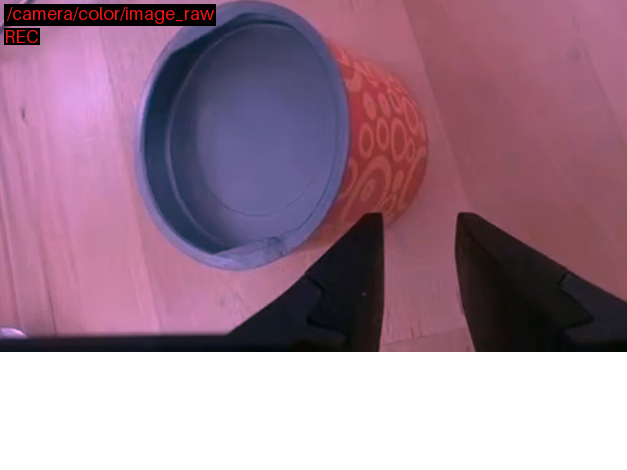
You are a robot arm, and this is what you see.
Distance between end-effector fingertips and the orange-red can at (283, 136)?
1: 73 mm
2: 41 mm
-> 2
